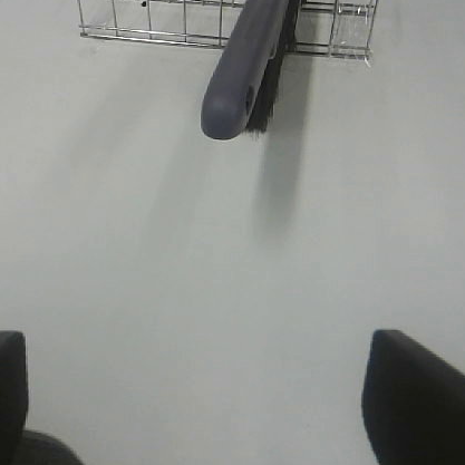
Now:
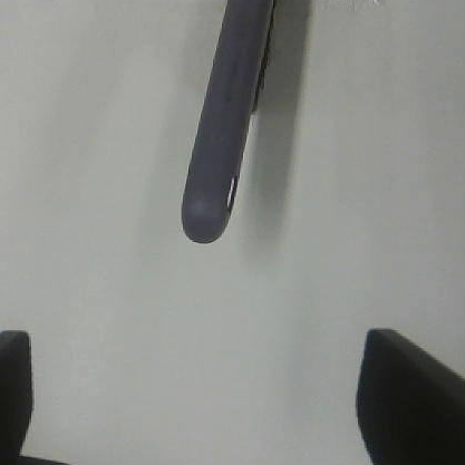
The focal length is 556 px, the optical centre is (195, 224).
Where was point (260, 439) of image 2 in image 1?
[271, 412]
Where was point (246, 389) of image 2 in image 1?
[256, 360]
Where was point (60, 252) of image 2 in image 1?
[70, 230]
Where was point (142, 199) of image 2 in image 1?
[155, 190]
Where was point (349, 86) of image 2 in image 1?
[350, 118]
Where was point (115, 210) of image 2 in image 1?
[129, 198]
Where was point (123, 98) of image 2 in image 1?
[145, 119]
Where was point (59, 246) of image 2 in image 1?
[70, 225]
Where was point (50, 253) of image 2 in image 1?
[60, 230]
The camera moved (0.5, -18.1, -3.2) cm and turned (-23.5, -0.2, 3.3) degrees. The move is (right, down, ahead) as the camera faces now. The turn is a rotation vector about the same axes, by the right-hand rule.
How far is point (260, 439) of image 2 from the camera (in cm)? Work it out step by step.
Same point in image 1: (271, 412)
Lens distortion: small
Without the rotation = (271, 412) rotated by (23.5, 0.2, -3.3) degrees = (273, 173)
Disparity in y = 173 - 439 = -266 px
Pixels from centre = 173 - 224 = -51 px
Depth = (focal length * move down - pixels from centre * move ahead) / disparity = (556 * (-18.1) - (-51) * (-3.2)) / (-266) = (-10063.6 - 163.2) / (-266) = -10226.8 / (-266) = 38.4 cm
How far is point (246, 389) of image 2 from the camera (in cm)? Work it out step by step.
Same point in image 1: (256, 360)
Lens distortion: small
Without the rotation = (256, 360) rotated by (23.5, 0.2, -3.3) degrees = (258, 125)
Disparity in y = 125 - 389 = -264 px
Pixels from centre = 125 - 224 = -99 px
Depth = (focal length * move down - pixels from centre * move ahead) / disparity = (556 * (-18.1) - (-99) * (-3.2)) / (-264) = (-10063.6 - 316.8) / (-264) = -10380.4 / (-264) = 39.3 cm
